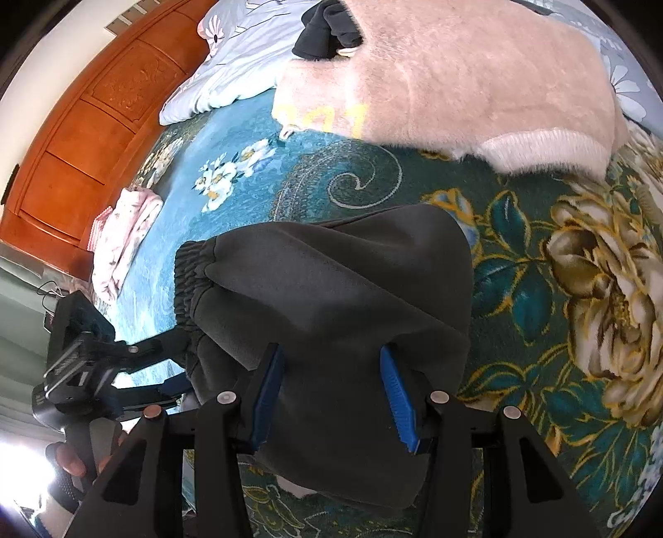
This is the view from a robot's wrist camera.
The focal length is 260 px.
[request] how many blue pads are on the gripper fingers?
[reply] two blue pads
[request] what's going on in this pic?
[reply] A black gripper with a hand near it is held over a dark grey garment on a floral-covered bed, with pink fuzzy fabric and a wooden headboard behind.
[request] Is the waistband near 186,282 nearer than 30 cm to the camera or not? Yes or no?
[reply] yes
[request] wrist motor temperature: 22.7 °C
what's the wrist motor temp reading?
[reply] 22.7 °C
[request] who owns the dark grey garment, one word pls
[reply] Unknown
